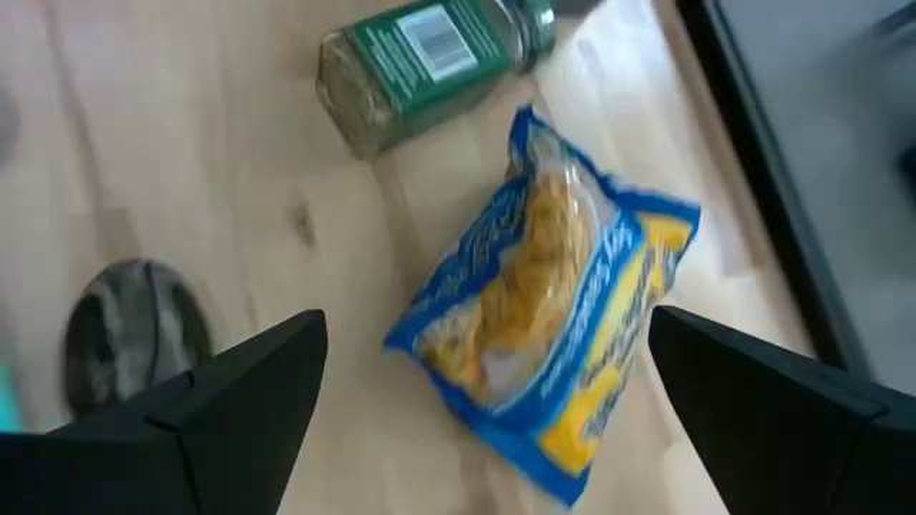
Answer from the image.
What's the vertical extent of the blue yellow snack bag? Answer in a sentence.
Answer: In this pose, the height of the blue yellow snack bag is 0.058m.
